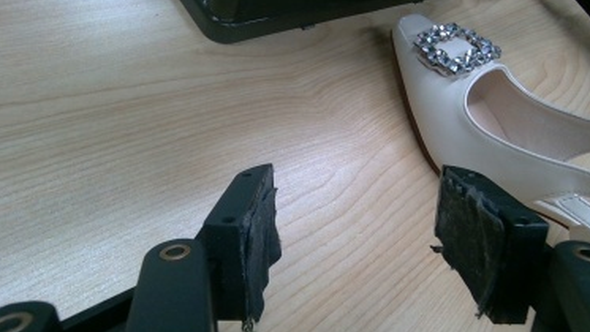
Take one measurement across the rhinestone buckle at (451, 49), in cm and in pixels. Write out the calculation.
Actual size ≈ 4.3 cm
Edges: (419, 33), (481, 64)
Apparent size = √((481 - 419)² + (64 - 33)²) = 69 px
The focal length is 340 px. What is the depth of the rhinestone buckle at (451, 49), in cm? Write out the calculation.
Depth = focal length · actual size / apparent size = 340 · 4.3 / 69 = 21.2 cm
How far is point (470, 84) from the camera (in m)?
0.20
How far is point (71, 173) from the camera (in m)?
0.14
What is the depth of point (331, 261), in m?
0.17
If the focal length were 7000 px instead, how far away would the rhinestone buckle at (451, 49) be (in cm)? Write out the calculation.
Depth = focal length · actual size / apparent size = 7000 · 4.3 / 69 = 436.2 cm
